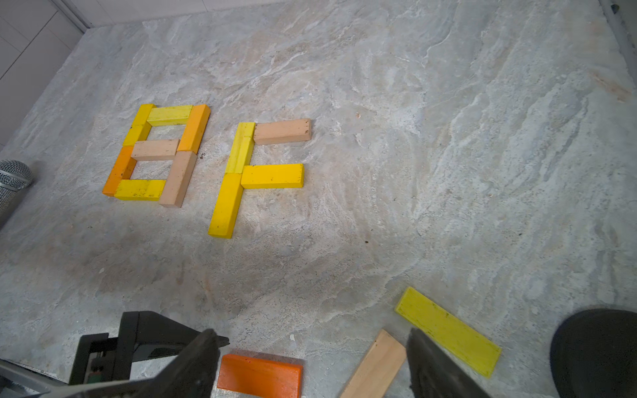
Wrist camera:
Query: How much farther away does the spot at (159, 82) sit than the spot at (567, 87) (centimeters)?
Result: Around 16.8 cm, I think.
Query: distance from camera to the spot at (163, 62) (centimeters)?
Result: Looks like 49.5 cm.
Query: Using depth, how far is the spot at (307, 147) from the spot at (375, 167) (centimeters)?
Result: Roughly 10.8 cm in a straight line.
Query: Judging from the image, how far is the spot at (567, 87) from the spot at (519, 229) (centimeters)?
Result: That's roughly 21.6 cm.
Query: Please estimate how far the spot at (178, 212) lies from the spot at (159, 82). Answer in centimeters.
Result: Around 30.8 cm, point to point.
Query: Taking 10 cm as the threshold, is the spot at (519, 229) beyond it from the camera?
Result: yes
Query: Let me know the depth of the spot at (375, 167). Answer in centimeters.
Result: 31.0 cm.
Query: Give me the depth of the spot at (178, 212). Answer in centimeters.
Result: It's about 34.3 cm away.
